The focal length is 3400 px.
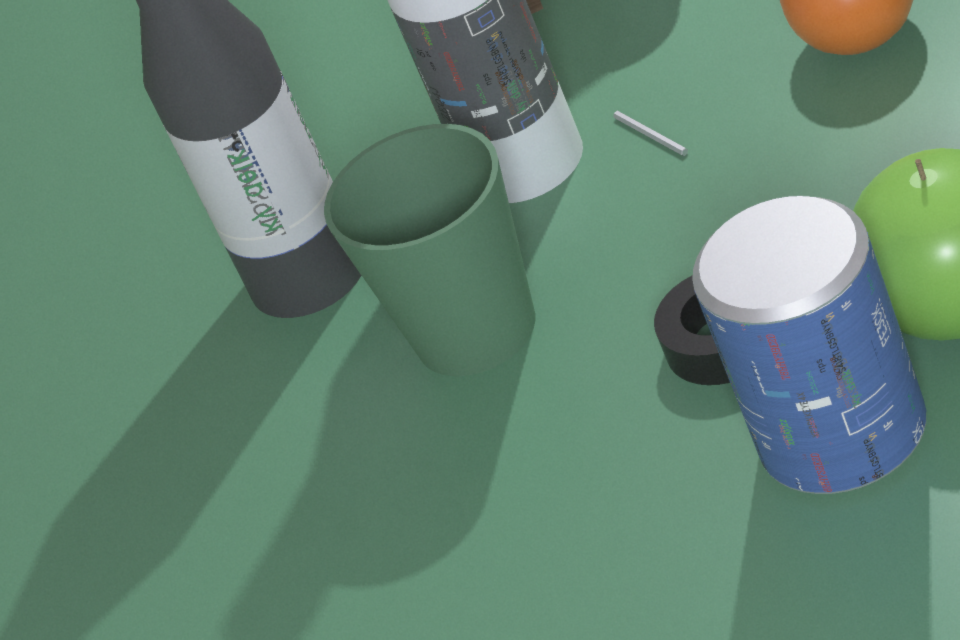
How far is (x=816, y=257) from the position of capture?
1.374 metres

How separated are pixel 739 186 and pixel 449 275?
0.166 metres

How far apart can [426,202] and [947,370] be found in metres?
0.262

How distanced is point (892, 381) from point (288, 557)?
28.9cm

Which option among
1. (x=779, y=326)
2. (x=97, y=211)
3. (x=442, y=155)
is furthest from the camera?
(x=97, y=211)

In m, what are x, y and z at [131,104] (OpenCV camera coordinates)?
(-0.185, -0.115, 1.807)

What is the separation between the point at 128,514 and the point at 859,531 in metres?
0.356

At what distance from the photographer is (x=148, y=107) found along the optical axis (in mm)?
1800

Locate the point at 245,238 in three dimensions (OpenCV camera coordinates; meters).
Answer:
(-0.110, -0.038, 1.601)

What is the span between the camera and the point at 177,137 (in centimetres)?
156.8

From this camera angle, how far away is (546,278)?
159.3 centimetres

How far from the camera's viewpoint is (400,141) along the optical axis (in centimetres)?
155.4

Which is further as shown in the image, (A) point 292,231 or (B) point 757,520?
(A) point 292,231

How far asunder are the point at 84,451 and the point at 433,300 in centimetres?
20.3

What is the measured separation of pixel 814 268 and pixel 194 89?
32.6 cm

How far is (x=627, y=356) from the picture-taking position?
153.6 cm

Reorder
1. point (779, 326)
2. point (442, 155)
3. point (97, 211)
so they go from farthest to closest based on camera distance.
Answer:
point (97, 211), point (442, 155), point (779, 326)

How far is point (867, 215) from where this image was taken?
144.5 centimetres

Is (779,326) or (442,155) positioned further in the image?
(442,155)

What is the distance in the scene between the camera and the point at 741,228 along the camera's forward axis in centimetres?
140.2

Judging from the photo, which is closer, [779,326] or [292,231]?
[779,326]

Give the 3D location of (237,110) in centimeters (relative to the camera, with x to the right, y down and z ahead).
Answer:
(-11.1, -9.6, 155.1)

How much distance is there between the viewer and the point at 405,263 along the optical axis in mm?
1502
